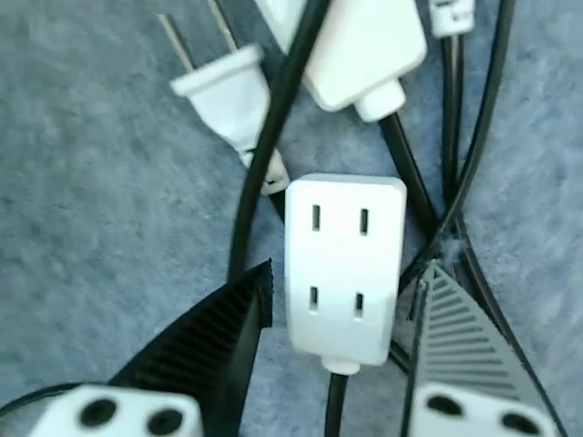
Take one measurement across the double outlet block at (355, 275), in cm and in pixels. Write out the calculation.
Real span ≈ 3.1 cm
Opposite edges: (284, 272), (398, 278)
Span in pixels = √((398 − 284)² + (278 − 272)²) = 114 px
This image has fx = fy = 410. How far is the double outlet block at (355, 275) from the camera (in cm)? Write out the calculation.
Distance = focal length × real span / span in pixels = 410 × 3.1 / 114 = 11.1 cm
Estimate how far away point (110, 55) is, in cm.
11.3
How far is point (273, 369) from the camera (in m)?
0.149
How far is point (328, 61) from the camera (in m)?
0.091
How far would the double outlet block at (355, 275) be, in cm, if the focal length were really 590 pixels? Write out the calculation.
Distance = focal length × real span / span in pixels = 590 × 3.1 / 114 = 16.0 cm
